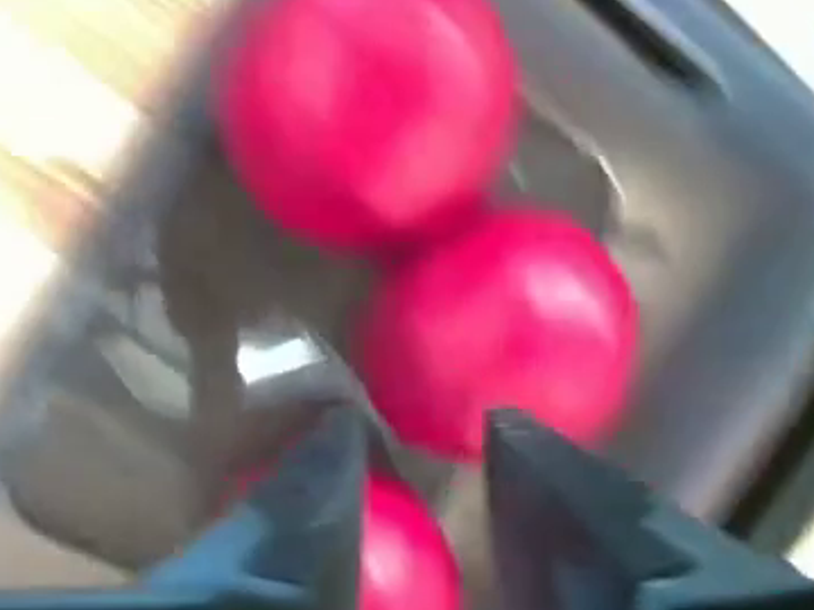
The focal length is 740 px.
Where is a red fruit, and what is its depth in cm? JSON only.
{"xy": [498, 330], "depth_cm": 16.2}
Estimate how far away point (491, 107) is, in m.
0.151
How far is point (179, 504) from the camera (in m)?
0.215
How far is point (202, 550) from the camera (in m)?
0.064
